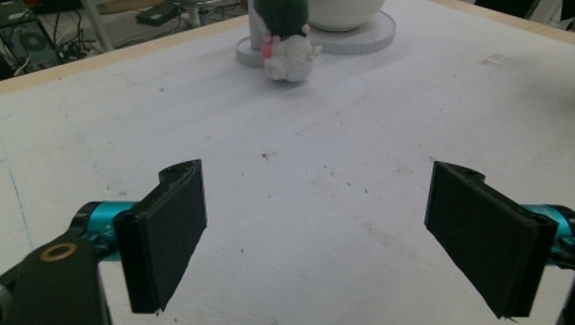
(1) Checking: how far is the point at 145,20 from my camera right now?
Solution: 197.6 centimetres
(2) Who's closer to the camera, the point at 168,310 or the point at 71,103?
Solution: the point at 168,310
(3) Find which of the point at 221,230 and the point at 270,88 lies farther from the camera.
Solution: the point at 270,88
(4) Depth check: is the point at 54,122 in front of the point at 511,186 from the camera's point of view? (Y/N)
Solution: N
(5) Please give distance of the point at 71,103 from the point at 270,88.
Solution: 20.6 centimetres
(6) Using depth, how far is the point at 168,310 from the point at 54,122?
Solution: 22.7 centimetres
(7) How far off is the point at 145,20 from the point at 221,230?
Solution: 223.6 centimetres
